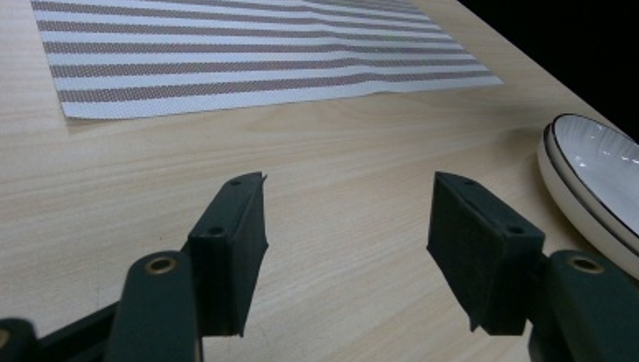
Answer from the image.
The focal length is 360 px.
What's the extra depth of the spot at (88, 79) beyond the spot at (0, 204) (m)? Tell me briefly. 0.057 m more distance.
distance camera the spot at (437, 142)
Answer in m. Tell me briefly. Close to 0.289 m.
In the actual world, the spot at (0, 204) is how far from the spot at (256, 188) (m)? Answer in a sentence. It comes to 0.121 m.
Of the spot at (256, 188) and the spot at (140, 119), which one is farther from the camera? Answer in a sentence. My answer is the spot at (140, 119).
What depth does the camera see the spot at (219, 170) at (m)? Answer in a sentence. It's 0.191 m away.
